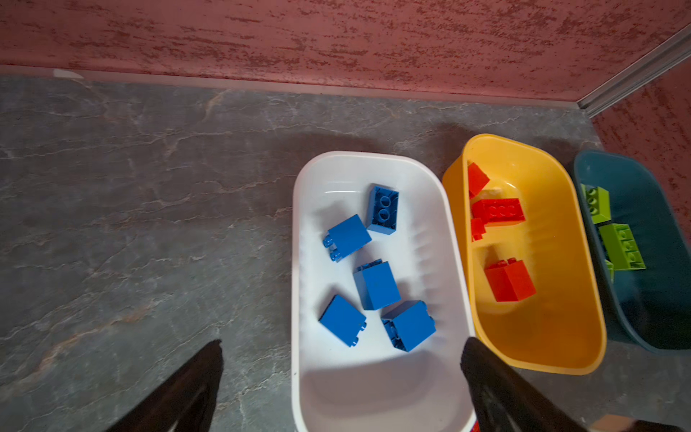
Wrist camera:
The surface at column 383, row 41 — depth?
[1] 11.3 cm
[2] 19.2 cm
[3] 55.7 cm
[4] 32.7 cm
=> 4
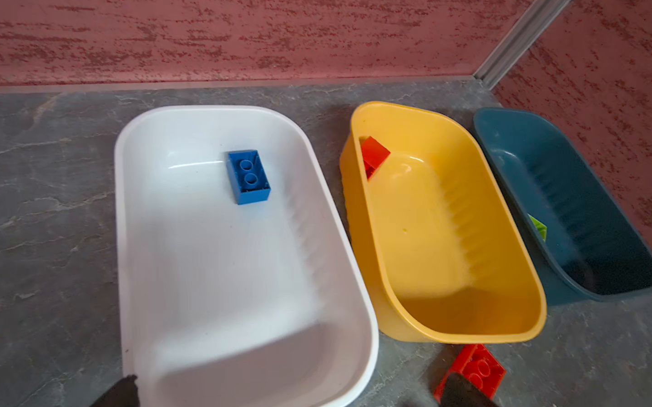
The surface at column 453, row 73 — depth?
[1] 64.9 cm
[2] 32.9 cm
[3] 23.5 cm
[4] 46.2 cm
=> 1
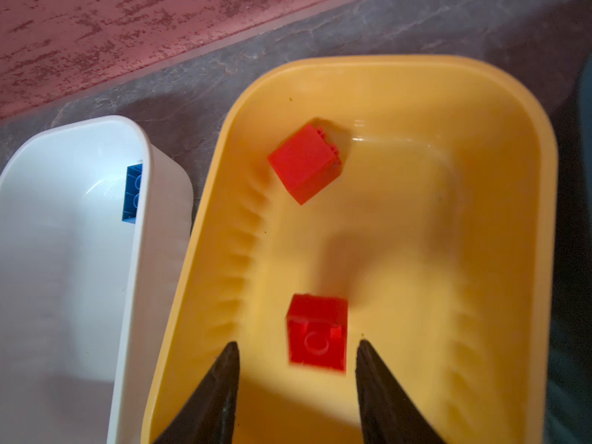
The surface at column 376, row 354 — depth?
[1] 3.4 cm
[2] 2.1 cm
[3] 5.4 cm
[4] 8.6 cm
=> 4
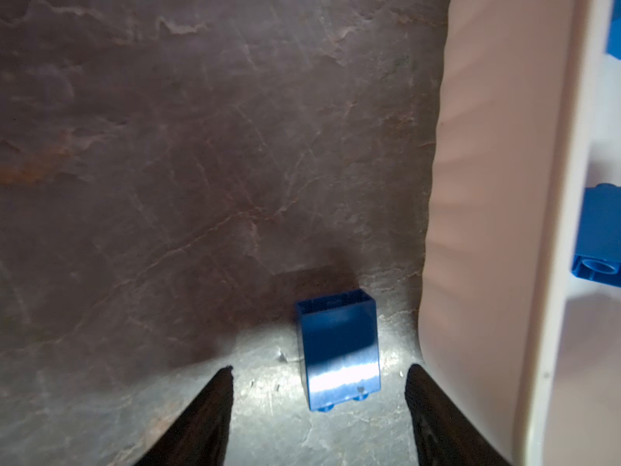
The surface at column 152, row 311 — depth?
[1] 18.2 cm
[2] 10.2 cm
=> 2
